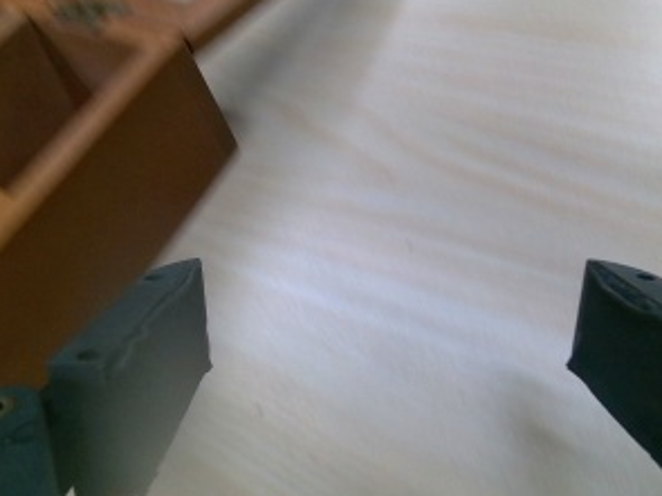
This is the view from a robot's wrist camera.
Query: Depth reading at the spot at x=245, y=216? In centimeters, please.
Result: 17.4 cm
Query: Work out how far the box located at x=84, y=212 is from the camera's viewpoint. In centimeters, please.
Result: 13.8 cm
